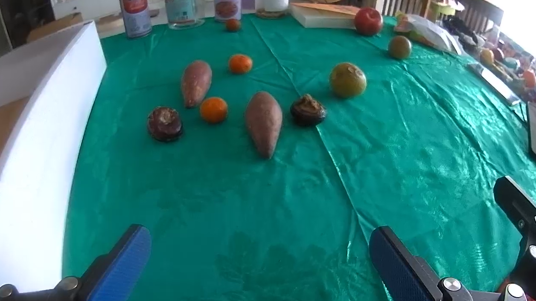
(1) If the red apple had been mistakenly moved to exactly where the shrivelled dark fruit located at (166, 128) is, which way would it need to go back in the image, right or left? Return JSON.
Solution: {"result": "right"}
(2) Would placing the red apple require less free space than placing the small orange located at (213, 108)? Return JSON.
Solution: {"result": "no"}
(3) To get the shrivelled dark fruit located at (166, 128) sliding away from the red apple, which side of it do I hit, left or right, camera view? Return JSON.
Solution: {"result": "right"}
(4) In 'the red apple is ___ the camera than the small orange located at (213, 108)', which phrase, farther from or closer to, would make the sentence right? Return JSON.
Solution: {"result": "farther from"}
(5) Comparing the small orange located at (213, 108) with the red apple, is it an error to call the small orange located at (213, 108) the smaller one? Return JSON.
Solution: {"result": "no"}
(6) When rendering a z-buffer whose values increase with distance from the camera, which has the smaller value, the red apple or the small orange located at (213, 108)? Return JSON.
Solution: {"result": "the small orange"}
